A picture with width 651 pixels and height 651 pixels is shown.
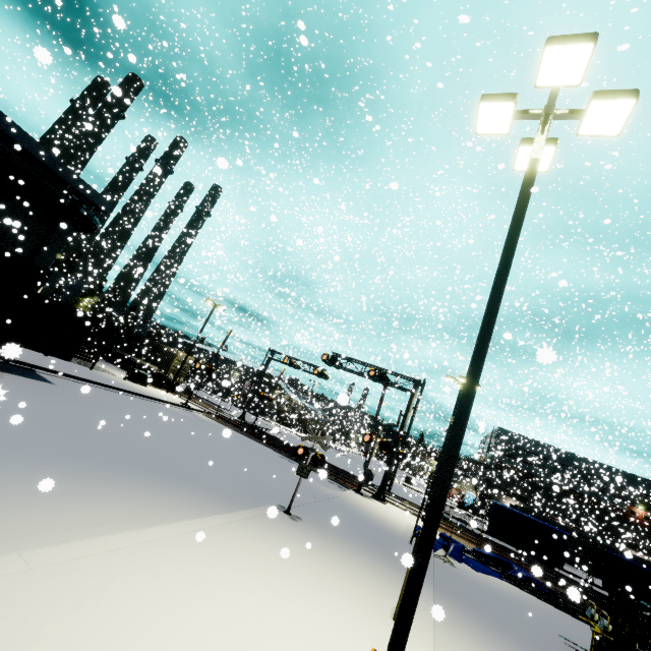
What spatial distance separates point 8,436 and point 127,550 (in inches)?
220

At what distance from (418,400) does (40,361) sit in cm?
2386

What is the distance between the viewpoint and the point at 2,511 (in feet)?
17.6

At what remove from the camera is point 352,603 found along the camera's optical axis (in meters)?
6.77

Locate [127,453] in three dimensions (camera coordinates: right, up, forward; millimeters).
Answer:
(-6534, -4216, 10750)

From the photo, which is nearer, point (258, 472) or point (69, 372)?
point (258, 472)

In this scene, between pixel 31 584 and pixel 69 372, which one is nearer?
pixel 31 584

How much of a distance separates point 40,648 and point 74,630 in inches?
14.9

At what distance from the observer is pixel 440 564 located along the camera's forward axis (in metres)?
13.5

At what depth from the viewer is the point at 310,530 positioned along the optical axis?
33.3 feet

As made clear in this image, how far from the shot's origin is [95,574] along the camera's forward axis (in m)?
4.48

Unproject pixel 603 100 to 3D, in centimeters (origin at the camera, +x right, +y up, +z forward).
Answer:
(467, 378, 546)

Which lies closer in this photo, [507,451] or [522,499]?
[522,499]

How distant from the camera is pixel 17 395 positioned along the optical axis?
11781 mm

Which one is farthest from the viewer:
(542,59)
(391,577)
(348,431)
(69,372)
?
(348,431)

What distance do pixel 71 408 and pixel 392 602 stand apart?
13366 mm

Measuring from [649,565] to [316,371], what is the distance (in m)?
31.8

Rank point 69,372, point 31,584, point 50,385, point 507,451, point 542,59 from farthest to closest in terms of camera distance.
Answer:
point 507,451, point 69,372, point 50,385, point 542,59, point 31,584

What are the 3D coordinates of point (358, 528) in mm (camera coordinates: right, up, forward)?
(1304, -8002, 12836)

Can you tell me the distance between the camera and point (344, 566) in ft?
27.9

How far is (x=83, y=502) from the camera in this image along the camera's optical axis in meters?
6.68

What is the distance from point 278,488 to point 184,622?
35.9 feet

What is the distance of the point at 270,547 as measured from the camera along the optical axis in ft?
25.2
